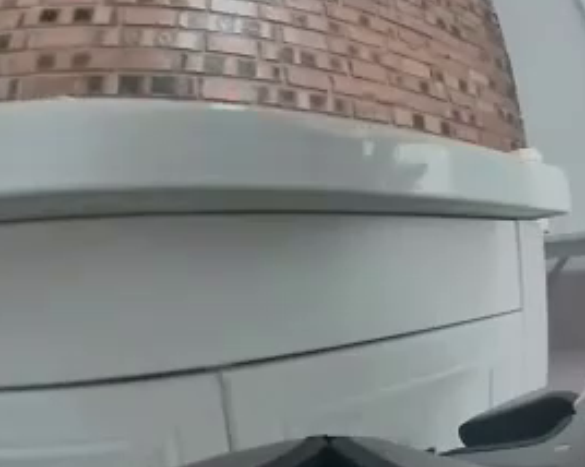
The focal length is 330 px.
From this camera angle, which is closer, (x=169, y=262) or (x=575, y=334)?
(x=169, y=262)

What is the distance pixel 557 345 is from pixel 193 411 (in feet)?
4.070

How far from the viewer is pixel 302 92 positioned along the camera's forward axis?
30.01 inches

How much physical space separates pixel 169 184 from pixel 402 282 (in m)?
0.166

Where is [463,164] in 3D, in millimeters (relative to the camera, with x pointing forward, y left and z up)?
(218, -121, 52)

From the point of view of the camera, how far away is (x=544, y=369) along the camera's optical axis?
274 mm

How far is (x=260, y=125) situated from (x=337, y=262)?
97 millimetres

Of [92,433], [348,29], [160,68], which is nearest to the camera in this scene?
[92,433]

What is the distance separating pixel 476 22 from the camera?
1.081m

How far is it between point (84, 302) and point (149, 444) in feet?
0.287

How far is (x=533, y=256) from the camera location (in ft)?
0.927

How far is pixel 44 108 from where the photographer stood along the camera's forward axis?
0.135 metres

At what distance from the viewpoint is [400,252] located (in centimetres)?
22.9

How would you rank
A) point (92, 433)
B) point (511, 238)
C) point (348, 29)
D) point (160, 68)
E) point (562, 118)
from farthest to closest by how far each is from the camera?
point (562, 118)
point (348, 29)
point (160, 68)
point (511, 238)
point (92, 433)

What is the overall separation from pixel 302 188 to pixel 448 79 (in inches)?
40.79

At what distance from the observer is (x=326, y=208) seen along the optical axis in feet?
0.676

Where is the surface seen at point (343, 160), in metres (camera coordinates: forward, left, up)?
(0.184, -0.028, 0.041)

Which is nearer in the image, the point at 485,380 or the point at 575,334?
the point at 485,380

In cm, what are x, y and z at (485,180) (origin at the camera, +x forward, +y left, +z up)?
(22.5, -14.4, 4.4)

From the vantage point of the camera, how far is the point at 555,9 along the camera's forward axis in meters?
0.909

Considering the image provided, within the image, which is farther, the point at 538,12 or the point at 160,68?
the point at 538,12

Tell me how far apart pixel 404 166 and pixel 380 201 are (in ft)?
0.088

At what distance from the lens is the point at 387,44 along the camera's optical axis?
882mm
